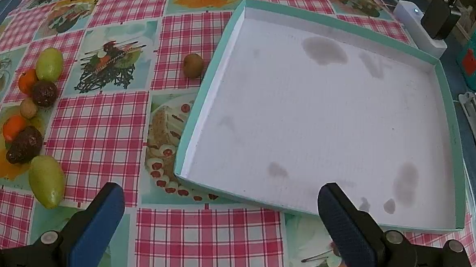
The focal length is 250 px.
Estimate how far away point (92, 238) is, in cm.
7.3
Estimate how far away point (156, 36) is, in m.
0.305
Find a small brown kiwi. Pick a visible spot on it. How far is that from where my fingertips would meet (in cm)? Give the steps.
Where the fingertips would meet: pixel (221, 185), depth ≈ 12.9 cm
Small brown kiwi: pixel (193, 65), depth ≈ 25.7 cm
Forward = object depth - fingertip depth = 25.7 - 12.9 = 12.8 cm
Right of the fingertips ≈ -2.8 cm
Down from the fingertips ≈ -8.9 cm
Total distance = sqrt(forward^2 + right^2 + down^2) = sqrt(12.8^2 + (-2.8)^2 + (-8.9)^2) = 15.8 cm
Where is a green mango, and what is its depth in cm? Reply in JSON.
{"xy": [46, 180], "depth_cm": 17.9}
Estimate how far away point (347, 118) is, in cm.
23.3
